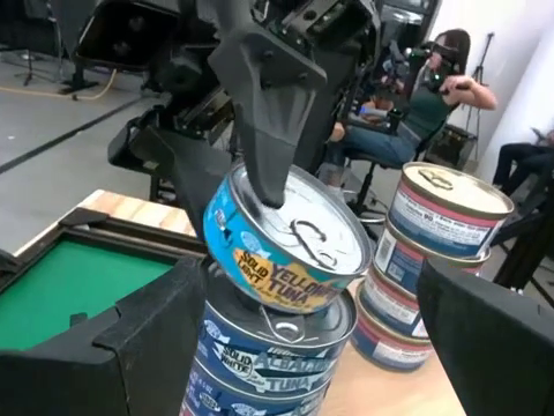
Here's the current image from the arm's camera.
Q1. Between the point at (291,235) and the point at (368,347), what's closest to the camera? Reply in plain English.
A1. I'd say the point at (291,235).

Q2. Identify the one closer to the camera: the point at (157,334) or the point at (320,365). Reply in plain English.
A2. The closer one is the point at (157,334).

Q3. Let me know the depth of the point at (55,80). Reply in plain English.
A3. Roughly 4228 mm from the viewpoint.

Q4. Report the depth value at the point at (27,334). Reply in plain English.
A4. It's about 446 mm away.

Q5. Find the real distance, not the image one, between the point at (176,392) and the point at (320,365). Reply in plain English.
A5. It's about 102 mm.

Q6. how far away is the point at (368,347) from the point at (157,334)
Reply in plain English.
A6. My estimate is 295 mm.

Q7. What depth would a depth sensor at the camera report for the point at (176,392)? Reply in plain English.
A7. Its depth is about 82 mm.

